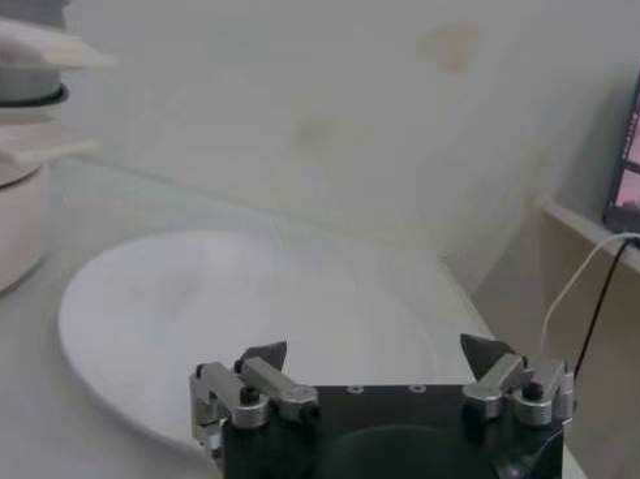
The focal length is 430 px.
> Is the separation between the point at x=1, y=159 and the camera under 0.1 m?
No
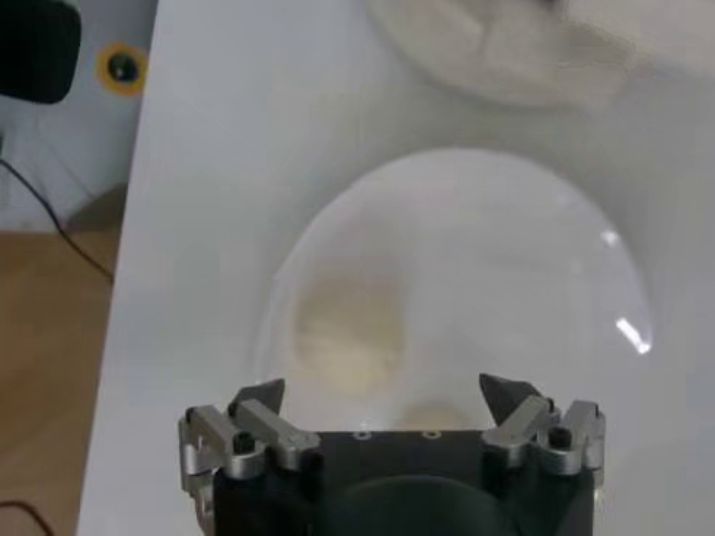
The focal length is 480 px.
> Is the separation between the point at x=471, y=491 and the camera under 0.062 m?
No
